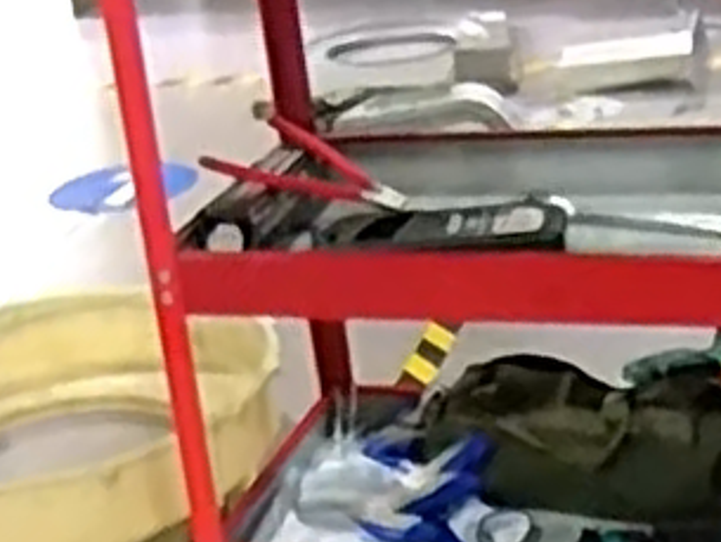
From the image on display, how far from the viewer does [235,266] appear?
1264mm

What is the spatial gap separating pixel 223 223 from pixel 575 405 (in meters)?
0.39

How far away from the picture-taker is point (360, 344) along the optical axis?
1914 mm

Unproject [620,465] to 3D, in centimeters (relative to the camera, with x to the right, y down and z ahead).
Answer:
(24.3, 18.0, 136.3)

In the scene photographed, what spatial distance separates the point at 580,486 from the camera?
1.39 meters

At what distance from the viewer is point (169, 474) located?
1.49 m

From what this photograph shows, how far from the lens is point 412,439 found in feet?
4.96

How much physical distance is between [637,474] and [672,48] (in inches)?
66.48

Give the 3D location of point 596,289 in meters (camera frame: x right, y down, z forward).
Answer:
(0.203, 0.016, 1.249)

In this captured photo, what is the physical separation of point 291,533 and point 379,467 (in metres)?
0.11

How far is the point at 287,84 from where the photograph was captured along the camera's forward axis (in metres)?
1.44

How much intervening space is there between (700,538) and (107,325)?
90.6 cm

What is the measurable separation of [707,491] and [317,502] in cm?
38.2

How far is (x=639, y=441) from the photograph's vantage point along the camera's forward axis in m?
1.35

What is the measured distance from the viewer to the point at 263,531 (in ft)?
4.74

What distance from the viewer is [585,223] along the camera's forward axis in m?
1.35

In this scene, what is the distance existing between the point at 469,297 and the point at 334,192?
0.628ft

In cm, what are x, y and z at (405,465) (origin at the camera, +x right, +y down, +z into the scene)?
(4.6, 19.5, 148.1)
